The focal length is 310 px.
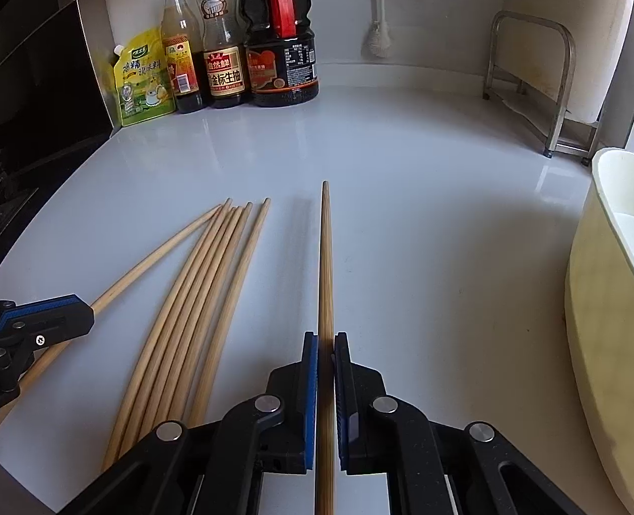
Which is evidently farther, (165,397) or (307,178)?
(307,178)

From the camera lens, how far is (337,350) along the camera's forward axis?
109mm

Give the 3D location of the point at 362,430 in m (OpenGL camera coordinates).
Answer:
(0.012, -0.045, -0.071)

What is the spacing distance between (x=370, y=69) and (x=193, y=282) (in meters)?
0.44

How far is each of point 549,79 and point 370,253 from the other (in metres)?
0.32

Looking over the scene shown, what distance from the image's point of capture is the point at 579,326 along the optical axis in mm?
108

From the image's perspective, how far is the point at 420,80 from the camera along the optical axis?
432 mm

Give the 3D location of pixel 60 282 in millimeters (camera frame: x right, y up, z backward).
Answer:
(-222, -18, -199)

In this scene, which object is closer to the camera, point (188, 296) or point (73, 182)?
point (188, 296)

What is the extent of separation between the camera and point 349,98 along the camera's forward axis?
0.41m

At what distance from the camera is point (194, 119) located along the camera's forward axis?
16.26 inches

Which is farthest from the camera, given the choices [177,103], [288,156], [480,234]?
[177,103]

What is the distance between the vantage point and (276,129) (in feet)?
1.12

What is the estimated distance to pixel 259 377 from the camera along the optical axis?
140mm

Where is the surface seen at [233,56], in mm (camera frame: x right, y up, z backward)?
(-122, 293, -370)

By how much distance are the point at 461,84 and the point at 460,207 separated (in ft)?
1.16

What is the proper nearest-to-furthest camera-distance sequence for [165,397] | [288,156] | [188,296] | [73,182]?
[165,397] < [188,296] < [288,156] < [73,182]

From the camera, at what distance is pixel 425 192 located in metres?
0.23

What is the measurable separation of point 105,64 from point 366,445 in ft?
2.13

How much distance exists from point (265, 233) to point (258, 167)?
97 millimetres

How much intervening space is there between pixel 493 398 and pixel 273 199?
20.3 centimetres

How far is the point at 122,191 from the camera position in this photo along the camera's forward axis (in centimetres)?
28.6

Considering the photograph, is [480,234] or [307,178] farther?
[307,178]
